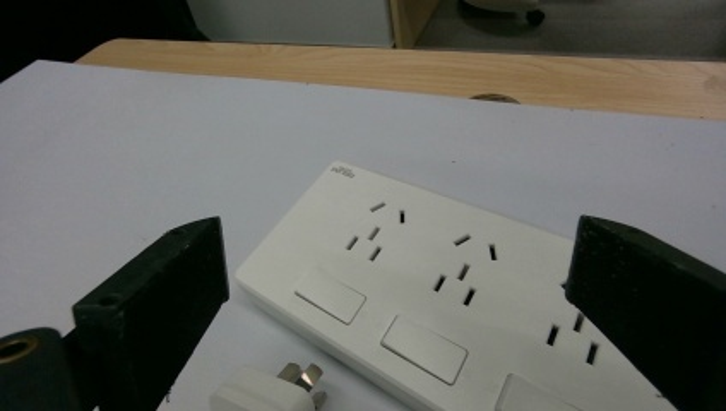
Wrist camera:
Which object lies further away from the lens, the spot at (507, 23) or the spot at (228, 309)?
the spot at (507, 23)
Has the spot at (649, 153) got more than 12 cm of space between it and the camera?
yep
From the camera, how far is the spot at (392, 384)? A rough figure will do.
13 cm
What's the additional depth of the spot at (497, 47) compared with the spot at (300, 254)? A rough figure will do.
127 cm
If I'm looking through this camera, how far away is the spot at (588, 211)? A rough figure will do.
19 cm
